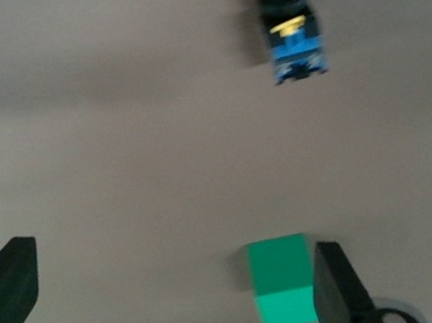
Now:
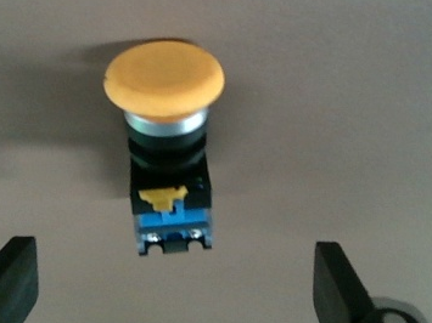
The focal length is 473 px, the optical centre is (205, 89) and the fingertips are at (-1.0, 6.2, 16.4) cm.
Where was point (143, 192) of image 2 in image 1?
[272, 28]
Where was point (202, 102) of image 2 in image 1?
out of view
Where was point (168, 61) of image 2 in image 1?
out of view
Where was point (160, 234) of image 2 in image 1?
[288, 66]
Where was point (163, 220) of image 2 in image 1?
[289, 50]
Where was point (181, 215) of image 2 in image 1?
[301, 44]
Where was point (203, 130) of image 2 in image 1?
out of view
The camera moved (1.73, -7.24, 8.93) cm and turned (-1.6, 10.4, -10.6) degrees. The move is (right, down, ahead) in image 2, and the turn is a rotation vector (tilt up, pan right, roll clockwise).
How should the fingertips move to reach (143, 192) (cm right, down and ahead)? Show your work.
In image 1: (272, 28)
Lens distortion: small
With the camera's turn undone = (272, 28) rotated by (1.6, -10.4, 10.6) degrees = (197, 21)
Shift in y = 21 - 192 = -171 px
Pixels from centre = 21 - 89 = -68 px
Depth = (focal length · move down - pixels from centre · move ahead) / shift = (473 · (-7.24) - (-68) · 8.93) / (-171) = (-3424.52 - (-607.24)) / (-171) = -2817.28 / (-171) = 16.5 cm
Right of the camera = (x - centre x) · depth / focal length = (143 - 205) · 16.5 / 473 = -2.2 cm
Down from the camera = (y - centre y) · depth / focal length = (192 - 89) · 16.5 / 473 = 3.6 cm
From the fingertips = (right, down, depth) - fingertips = (-2.2, 3.6, 16.5) - (-1.0, 6.2, 16.4) = (-1.2, -2.6, 0.1) cm
Between the fingers? no
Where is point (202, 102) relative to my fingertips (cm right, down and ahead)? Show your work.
In image 1: out of view, so can't triangulate
Depth by eye ≈ 14.6 cm
Right of the camera = (x - centre x) · depth / focal length = (202 - 205) · 14.6 / 473 = -0.1 cm
Down from the camera = (y - centre y) · depth / focal length = (102 - 89) · 14.6 / 473 = 0.4 cm
From the fingertips = (right, down, depth) - fingertips = (-0.1, 0.4, 14.6) - (-1.0, 6.2, 16.4) = (0.9, -5.8, -1.8) cm
Between the fingers? no
